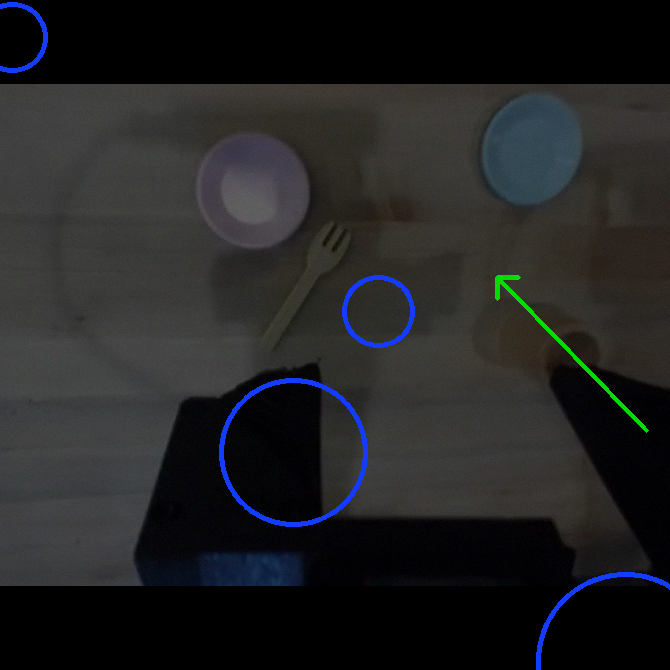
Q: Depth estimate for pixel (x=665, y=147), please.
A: It's roughly 41.4 centimeters from the lens.
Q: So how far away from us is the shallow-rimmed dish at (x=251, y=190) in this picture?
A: That's 36.3 centimeters.
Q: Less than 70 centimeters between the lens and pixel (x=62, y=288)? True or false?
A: True
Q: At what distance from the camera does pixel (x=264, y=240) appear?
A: Roughly 36.8 centimeters.
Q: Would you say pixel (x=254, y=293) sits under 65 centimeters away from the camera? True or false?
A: True
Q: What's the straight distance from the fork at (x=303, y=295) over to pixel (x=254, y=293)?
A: I get 3.8 centimeters.
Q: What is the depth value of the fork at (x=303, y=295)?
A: I'd estimate 39.5 centimeters.
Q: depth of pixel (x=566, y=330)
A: Roughly 37.8 centimeters from the viewpoint.
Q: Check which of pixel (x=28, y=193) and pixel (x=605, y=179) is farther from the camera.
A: The more distant is pixel (x=605, y=179).
